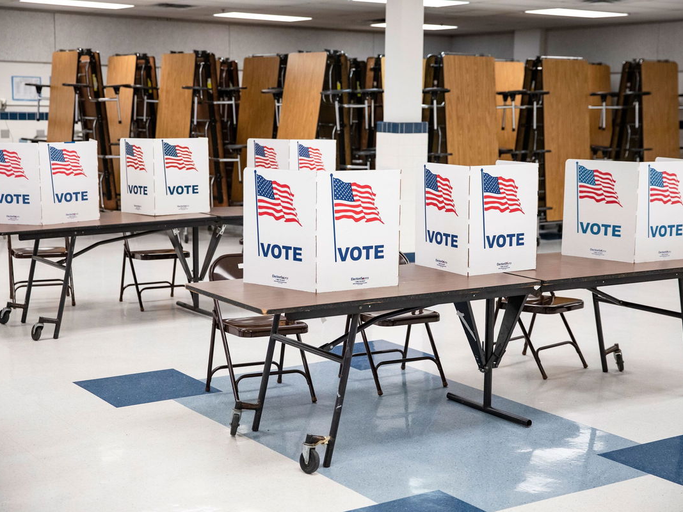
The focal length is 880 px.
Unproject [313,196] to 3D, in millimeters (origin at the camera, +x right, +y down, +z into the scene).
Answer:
(-123, -262, 3856)

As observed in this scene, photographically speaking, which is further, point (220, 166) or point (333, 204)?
point (220, 166)

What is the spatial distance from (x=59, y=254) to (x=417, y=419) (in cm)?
356

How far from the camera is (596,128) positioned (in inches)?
456

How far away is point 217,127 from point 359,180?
281 inches

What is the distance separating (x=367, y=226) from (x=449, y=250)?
0.62m

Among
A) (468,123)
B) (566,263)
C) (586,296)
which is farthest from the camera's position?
(468,123)

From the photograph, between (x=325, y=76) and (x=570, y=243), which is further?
(x=325, y=76)

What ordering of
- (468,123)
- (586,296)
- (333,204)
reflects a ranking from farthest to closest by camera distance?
(468,123) → (586,296) → (333,204)

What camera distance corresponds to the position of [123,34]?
12.7 metres

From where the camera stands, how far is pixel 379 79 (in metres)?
10.1

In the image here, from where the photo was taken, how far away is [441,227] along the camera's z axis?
445 centimetres

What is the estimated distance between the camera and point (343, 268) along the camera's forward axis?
394 cm

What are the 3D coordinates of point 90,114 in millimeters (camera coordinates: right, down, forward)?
(-3123, -1757, 10996)

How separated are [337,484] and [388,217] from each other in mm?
1212

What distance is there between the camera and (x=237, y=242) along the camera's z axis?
10750 millimetres

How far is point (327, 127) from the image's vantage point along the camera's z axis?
9861mm

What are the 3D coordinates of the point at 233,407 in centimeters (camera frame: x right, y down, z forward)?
(-56, 78, 455)

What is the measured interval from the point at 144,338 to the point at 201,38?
27.0ft

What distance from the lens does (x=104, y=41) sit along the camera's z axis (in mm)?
12537

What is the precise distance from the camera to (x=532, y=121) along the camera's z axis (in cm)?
1012

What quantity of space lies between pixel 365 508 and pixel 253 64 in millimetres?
8662
